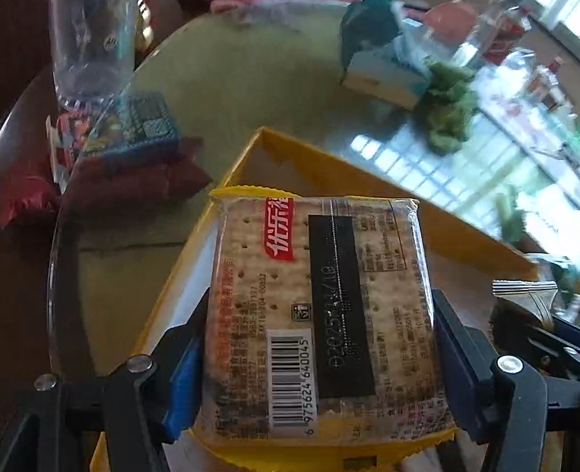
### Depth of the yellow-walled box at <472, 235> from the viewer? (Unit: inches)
roughly 8.5 inches

